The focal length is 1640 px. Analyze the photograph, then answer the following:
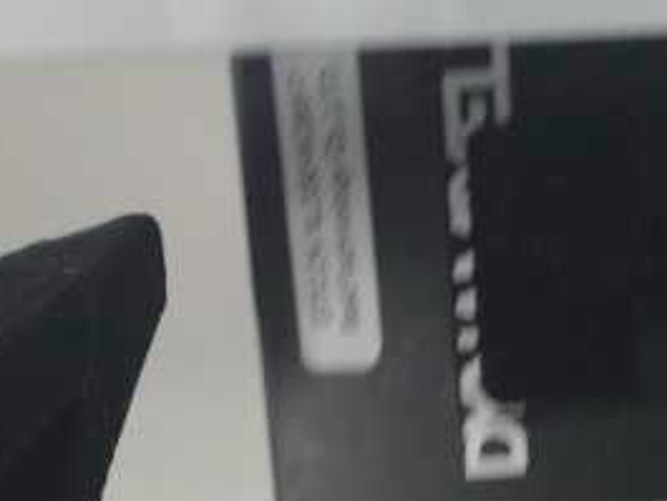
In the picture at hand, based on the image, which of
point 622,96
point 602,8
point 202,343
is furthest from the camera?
point 202,343

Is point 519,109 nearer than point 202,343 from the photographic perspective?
Yes

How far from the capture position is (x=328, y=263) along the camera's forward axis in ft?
0.521

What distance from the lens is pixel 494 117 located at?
0.497 feet

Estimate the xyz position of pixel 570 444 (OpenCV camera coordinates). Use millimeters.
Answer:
(24, 20, 164)

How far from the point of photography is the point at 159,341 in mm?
213

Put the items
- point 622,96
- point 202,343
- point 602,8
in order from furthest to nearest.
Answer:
1. point 202,343
2. point 622,96
3. point 602,8

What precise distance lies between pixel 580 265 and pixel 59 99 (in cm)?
7.4

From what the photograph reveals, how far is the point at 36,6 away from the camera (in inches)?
4.98

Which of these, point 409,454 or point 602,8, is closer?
point 602,8

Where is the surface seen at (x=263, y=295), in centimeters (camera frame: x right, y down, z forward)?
(-0.7, 0.4, 16.1)

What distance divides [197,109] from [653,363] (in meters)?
0.067

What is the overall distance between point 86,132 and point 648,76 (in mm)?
79

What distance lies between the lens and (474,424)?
164 millimetres

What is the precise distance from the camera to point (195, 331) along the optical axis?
211 millimetres

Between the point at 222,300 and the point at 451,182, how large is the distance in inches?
2.41

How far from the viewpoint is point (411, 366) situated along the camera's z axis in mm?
162

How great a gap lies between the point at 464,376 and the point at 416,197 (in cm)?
1.9

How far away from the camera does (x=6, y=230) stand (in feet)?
0.679

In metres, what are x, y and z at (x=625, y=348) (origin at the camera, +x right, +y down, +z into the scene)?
(0.029, 0.010, 0.161)

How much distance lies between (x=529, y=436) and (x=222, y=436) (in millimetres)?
64

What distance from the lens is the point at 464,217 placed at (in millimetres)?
156
